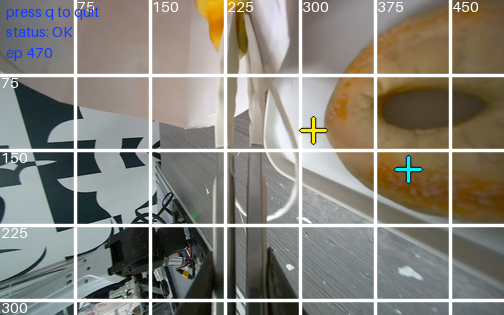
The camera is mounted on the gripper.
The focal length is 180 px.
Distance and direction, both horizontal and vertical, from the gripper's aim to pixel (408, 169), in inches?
3.0 inches right / 1.9 inches up

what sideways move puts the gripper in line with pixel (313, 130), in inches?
2.5 inches right

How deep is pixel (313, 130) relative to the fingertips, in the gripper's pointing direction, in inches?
About 3.2 inches

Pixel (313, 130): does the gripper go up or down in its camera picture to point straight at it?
Up

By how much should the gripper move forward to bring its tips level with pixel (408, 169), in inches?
About 0.2 inches

